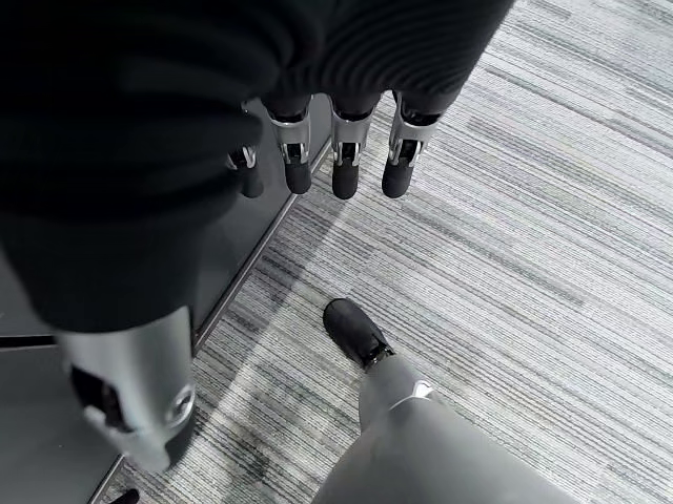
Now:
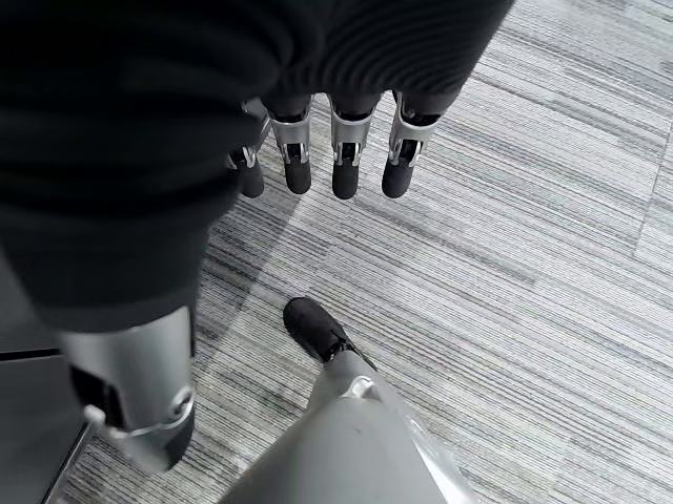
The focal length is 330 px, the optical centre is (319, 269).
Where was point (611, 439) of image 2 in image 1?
[648, 469]
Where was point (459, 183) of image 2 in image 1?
[510, 196]
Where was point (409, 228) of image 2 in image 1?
[456, 238]
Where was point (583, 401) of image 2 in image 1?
[623, 428]
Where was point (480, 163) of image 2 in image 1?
[533, 177]
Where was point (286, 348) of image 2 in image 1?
[324, 347]
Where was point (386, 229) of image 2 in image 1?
[432, 237]
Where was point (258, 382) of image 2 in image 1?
[294, 378]
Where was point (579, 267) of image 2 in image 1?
[630, 291]
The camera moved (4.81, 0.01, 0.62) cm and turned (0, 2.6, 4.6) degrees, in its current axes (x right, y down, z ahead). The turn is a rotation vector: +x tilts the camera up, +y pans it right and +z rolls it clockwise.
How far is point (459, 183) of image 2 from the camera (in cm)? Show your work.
Same point in image 1: (510, 196)
Lens distortion: small
Corrected for the turn = (510, 196) rotated by (0, -2.6, -4.6) degrees = (484, 184)
Parallax in x = 484 − 459 = 25 px
Pixels from centre = 484 − 319 = 165 px
Depth = (focal length × move right − pixels from centre × move ahead) ÷ parallax = (330 × 4.81 − 165 × 0.62) ÷ 25 = (1587.3 − 102.3) ÷ 25 = 1485 ÷ 25 = 59.4 cm
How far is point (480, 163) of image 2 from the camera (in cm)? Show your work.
Same point in image 1: (533, 177)
Lens distortion: small
Corrected for the turn = (533, 177) rotated by (0, -2.6, -4.6) degrees = (505, 164)
Parallax in x = 505 − 480 = 25 px
Pixels from centre = 505 − 319 = 186 px
Depth = (focal length × move right − pixels from centre × move ahead) ÷ parallax = (330 × 4.81 − 186 × 0.62) ÷ 25 = (1587.3 − 115.32) ÷ 25 = 1471.98 ÷ 25 = 58.9 cm
